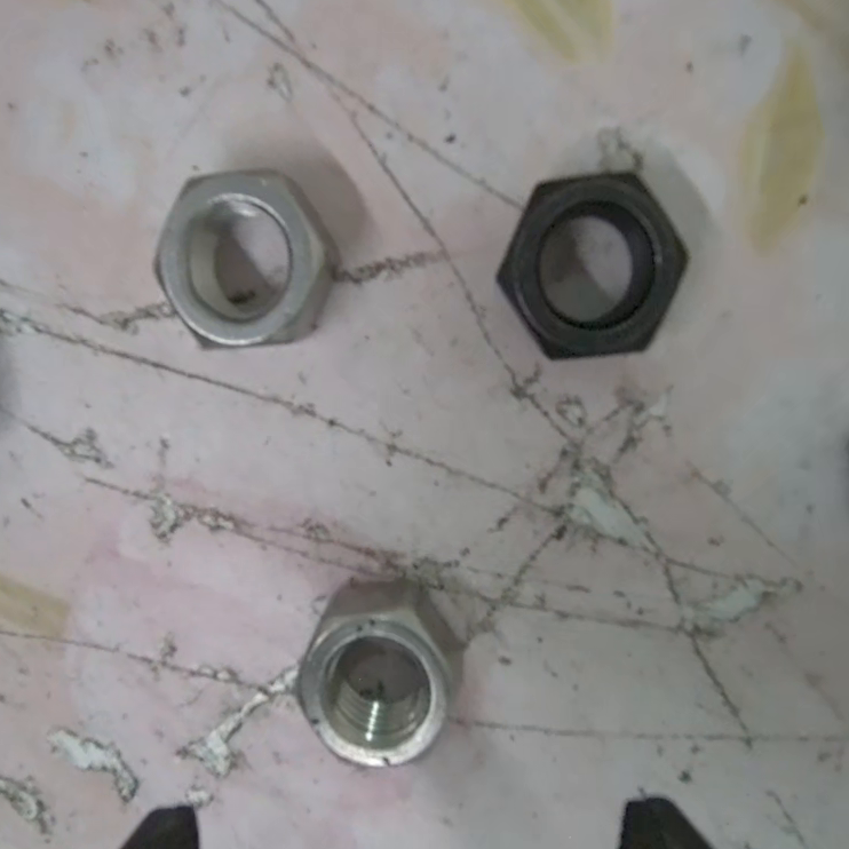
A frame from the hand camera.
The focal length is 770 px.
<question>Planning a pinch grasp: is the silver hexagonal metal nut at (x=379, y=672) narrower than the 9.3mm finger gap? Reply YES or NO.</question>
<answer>NO</answer>
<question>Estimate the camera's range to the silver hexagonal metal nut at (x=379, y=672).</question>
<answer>approximately 125mm</answer>
